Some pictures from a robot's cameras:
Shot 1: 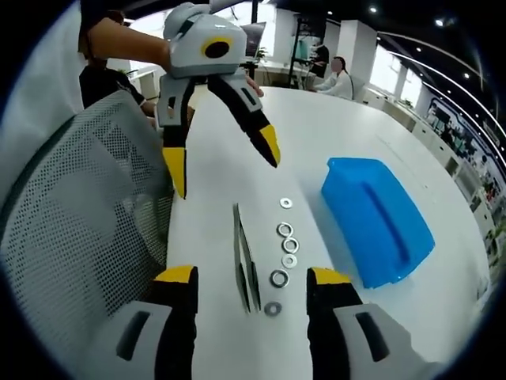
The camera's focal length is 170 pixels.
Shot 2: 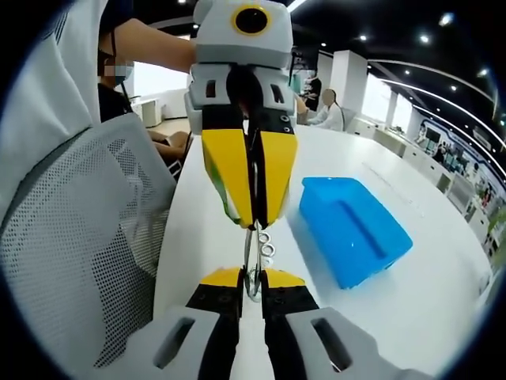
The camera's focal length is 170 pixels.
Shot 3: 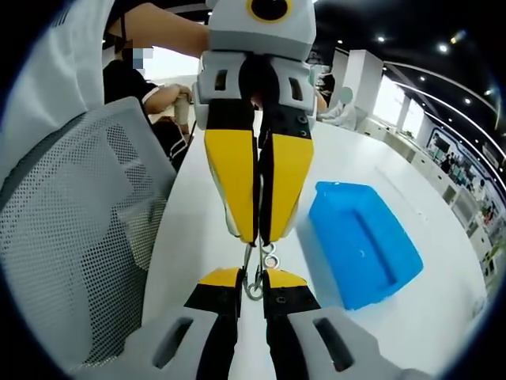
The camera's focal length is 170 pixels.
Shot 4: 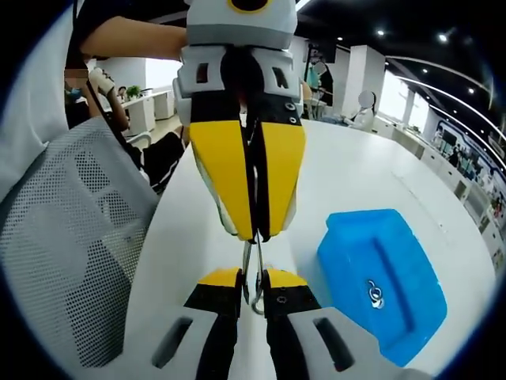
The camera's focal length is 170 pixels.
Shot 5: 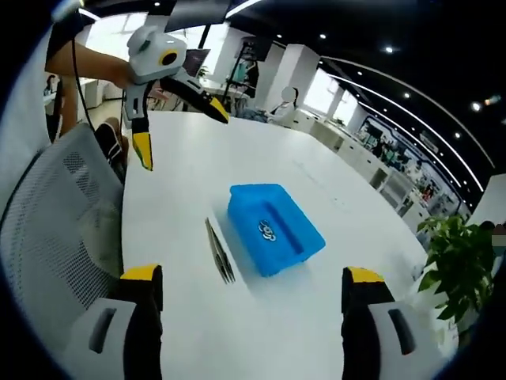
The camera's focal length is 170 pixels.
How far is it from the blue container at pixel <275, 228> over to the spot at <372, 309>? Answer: around 279 millimetres
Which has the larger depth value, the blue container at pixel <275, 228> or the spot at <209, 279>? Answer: the blue container at pixel <275, 228>
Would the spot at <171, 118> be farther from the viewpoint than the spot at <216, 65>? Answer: no
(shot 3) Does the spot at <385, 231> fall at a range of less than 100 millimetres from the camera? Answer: no
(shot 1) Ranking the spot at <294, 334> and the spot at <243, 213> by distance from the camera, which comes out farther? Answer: the spot at <243, 213>
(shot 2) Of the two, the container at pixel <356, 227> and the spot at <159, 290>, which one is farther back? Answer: the container at pixel <356, 227>
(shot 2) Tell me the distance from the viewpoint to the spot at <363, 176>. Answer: around 408 millimetres
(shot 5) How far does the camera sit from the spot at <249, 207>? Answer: around 350 millimetres
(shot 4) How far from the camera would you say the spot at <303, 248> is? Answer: around 180 millimetres
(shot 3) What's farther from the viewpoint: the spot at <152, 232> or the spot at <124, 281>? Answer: the spot at <152, 232>
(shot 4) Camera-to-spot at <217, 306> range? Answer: around 62 millimetres
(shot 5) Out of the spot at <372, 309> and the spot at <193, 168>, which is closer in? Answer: the spot at <372, 309>
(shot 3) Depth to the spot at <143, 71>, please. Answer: around 2909 millimetres
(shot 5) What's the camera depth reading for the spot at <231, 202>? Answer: around 308 millimetres
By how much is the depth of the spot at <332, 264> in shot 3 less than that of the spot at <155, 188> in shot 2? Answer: 95 millimetres
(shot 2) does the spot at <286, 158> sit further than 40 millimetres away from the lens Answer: yes
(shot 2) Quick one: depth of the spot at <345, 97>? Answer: around 3275 millimetres
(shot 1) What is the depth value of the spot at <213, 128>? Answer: around 339 millimetres
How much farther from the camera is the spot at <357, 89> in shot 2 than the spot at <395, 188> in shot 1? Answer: 2973 millimetres
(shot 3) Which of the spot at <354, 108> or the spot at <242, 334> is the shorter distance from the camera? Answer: the spot at <242, 334>
